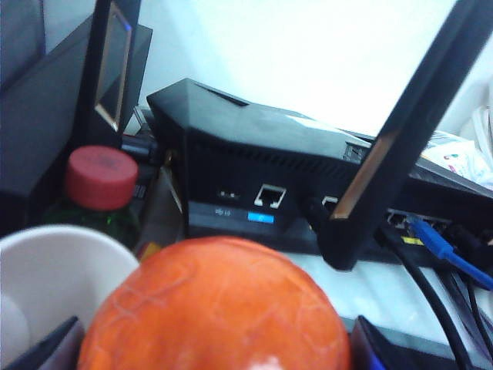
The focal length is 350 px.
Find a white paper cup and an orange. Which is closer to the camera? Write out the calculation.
White paper cup: at (46, 270), depth ≈ 12.2 cm
Orange: at (216, 308), depth ≈ 7.7 cm
Comparison: 7.7 < 12.2
Answer: orange
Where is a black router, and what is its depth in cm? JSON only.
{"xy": [262, 169], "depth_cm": 18.4}
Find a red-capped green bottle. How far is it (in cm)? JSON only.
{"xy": [100, 181], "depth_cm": 14.6}
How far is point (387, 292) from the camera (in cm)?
19.3
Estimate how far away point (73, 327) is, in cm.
8.7
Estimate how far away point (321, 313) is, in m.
0.089
